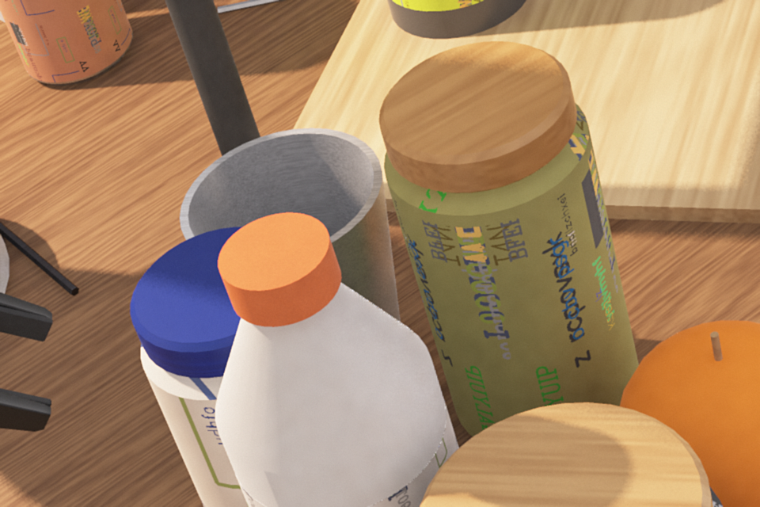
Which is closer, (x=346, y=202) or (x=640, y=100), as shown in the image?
(x=346, y=202)

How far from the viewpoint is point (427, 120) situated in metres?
0.60

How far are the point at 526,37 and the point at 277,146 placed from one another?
17.6 cm

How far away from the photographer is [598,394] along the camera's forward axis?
0.66m

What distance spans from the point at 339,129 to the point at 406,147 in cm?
23.4

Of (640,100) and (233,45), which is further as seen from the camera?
(233,45)

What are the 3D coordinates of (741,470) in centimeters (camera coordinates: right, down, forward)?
(10.7, 6.4, 58.4)

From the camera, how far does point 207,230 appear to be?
0.70 m

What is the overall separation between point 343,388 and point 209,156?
0.34m

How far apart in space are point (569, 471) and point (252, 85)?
1.325 ft

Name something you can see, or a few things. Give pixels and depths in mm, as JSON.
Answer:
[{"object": "jar", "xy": [507, 231], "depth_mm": 602}]

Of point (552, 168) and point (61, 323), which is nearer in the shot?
point (552, 168)

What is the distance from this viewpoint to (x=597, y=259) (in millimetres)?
629

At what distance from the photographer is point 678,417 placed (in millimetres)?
591

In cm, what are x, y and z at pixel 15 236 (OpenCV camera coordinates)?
(-15.3, -0.7, 83.2)

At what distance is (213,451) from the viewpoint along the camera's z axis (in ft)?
2.01

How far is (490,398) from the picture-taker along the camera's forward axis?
654 millimetres

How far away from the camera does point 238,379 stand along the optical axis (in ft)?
1.74
